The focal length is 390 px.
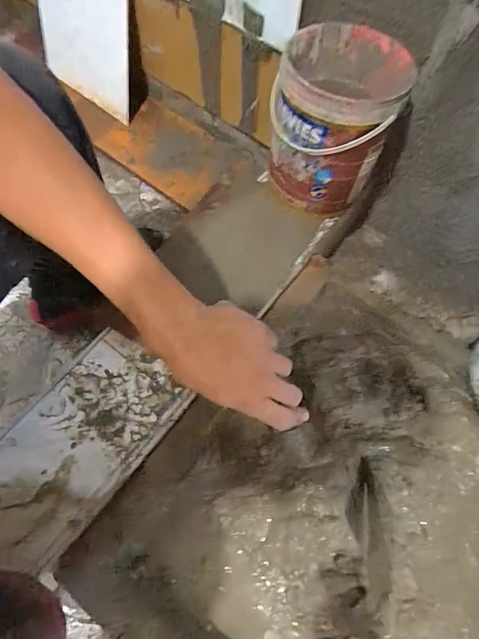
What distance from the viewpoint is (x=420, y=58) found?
54.2cm

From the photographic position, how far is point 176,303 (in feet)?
1.03

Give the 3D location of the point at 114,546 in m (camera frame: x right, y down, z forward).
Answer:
(-0.152, 0.276, 0.471)

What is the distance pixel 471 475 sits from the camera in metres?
0.52

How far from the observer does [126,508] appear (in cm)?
49.0

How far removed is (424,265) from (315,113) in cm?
40.2

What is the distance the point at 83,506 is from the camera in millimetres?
463

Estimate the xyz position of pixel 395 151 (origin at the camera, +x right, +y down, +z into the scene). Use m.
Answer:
(0.268, -0.289, 0.666)

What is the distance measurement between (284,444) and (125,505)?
0.751 ft

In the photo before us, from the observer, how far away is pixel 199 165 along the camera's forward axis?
3.261 ft

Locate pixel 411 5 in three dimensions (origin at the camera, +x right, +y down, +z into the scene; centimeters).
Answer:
(28.2, -51.5, 63.4)

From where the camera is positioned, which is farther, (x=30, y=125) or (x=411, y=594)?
(x=411, y=594)

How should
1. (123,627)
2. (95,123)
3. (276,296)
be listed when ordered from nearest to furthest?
1. (123,627)
2. (276,296)
3. (95,123)

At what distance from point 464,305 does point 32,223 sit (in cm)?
75.0

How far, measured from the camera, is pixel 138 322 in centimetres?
32.0

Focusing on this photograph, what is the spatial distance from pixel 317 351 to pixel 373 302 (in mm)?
133

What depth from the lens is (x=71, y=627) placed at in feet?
1.76

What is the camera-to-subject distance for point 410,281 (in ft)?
2.55

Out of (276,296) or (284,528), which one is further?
(276,296)

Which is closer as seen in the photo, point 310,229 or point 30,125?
point 30,125

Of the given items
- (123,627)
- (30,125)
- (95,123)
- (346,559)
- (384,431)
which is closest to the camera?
(30,125)

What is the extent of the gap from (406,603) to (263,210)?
23.41 inches

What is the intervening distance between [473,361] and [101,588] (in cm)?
58.7
